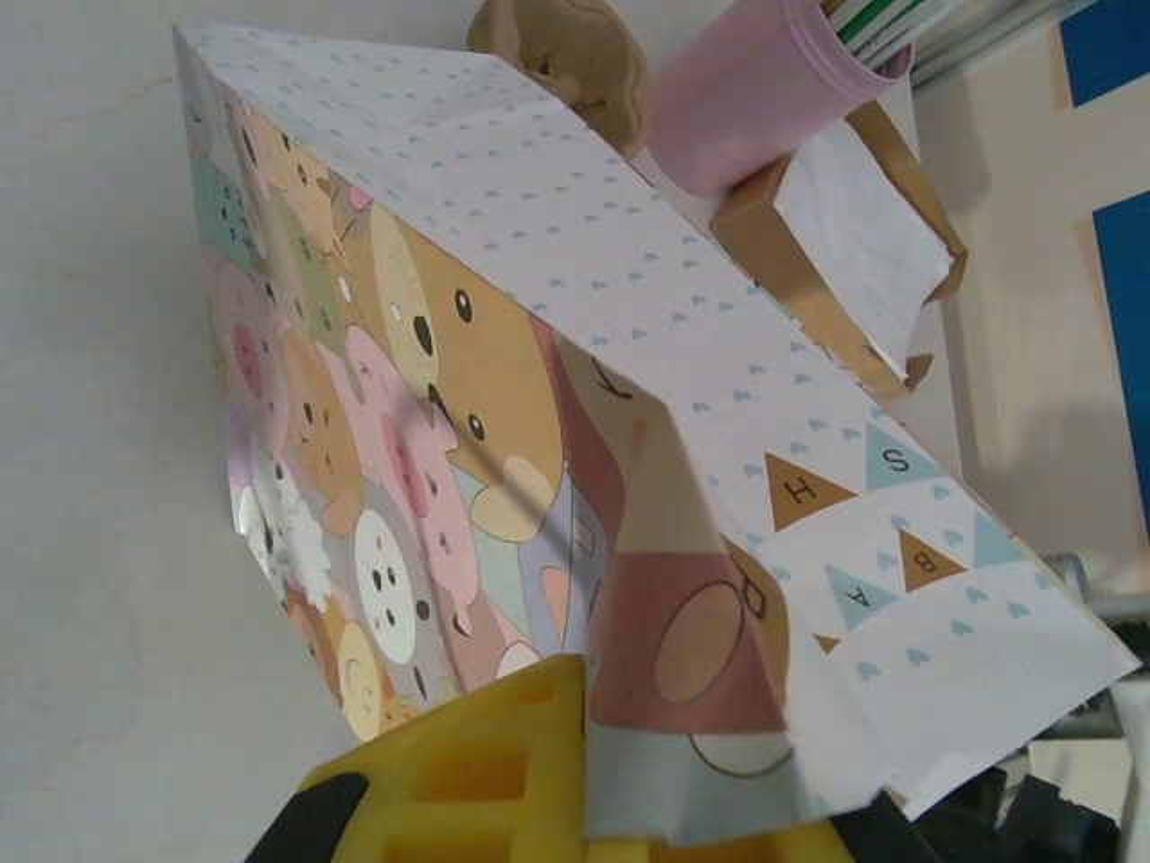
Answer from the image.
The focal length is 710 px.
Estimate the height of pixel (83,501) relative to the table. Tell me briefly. It's 0.0 cm up.
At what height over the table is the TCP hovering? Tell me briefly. I'd estimate 27.6 cm.
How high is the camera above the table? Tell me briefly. The camera is at 36.0 cm.
